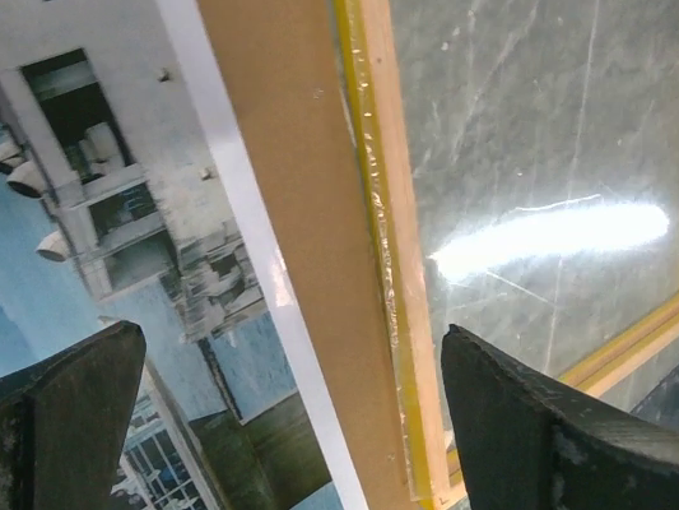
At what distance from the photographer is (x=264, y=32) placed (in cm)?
22.9

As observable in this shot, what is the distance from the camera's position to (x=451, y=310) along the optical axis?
1.100 feet

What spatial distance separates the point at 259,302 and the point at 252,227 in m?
0.036

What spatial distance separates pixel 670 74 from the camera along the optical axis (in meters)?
0.412

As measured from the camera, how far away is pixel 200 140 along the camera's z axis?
8.66 inches

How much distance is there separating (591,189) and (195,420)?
30.3 centimetres

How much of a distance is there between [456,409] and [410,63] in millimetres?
196

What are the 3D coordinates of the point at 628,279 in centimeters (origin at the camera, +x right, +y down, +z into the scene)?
(22.8, 2.0, 44.4)

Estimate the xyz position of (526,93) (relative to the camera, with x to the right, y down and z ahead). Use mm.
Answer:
(110, -94, 330)

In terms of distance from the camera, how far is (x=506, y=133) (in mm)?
327

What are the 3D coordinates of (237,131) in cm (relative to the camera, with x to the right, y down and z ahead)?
(-4.3, -5.1, 22.8)

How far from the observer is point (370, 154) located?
26.1 cm

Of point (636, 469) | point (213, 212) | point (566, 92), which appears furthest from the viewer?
point (566, 92)

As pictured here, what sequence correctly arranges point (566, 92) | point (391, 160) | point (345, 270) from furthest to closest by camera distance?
point (566, 92), point (345, 270), point (391, 160)

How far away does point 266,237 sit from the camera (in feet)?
0.808

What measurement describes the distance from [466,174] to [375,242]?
0.247ft

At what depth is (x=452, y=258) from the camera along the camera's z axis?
1.069ft

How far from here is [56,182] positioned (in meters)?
0.193

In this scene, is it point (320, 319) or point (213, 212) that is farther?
point (320, 319)

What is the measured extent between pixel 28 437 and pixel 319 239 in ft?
0.614

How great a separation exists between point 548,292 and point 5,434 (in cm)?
36.4

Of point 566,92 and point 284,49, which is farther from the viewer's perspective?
point 566,92

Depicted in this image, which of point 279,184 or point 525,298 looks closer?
point 279,184
